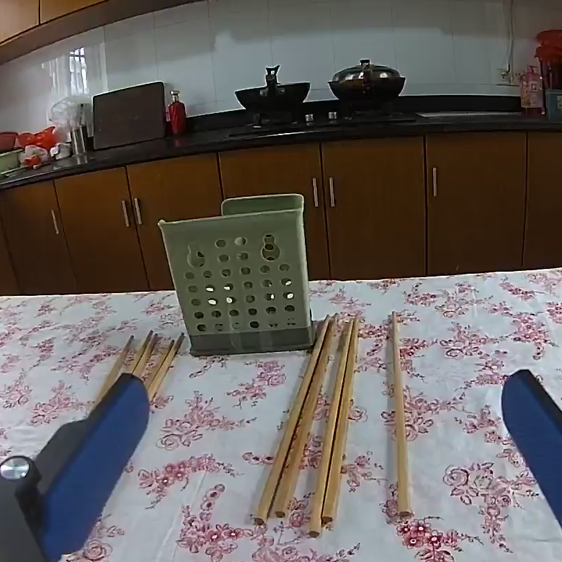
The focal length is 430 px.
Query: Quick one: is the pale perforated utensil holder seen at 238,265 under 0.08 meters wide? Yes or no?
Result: no
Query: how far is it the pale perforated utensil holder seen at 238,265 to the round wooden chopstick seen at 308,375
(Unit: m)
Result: Estimated: 0.113 meters.
